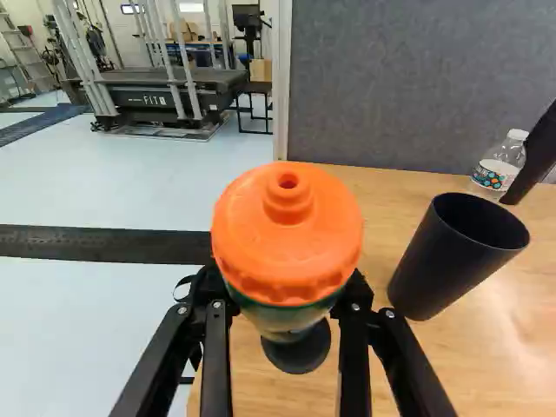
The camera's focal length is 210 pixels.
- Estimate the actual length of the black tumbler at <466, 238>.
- 177 mm
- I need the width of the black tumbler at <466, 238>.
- 87 mm
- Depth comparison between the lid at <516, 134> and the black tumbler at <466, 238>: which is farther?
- The lid
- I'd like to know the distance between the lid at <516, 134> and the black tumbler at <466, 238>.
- 334 mm
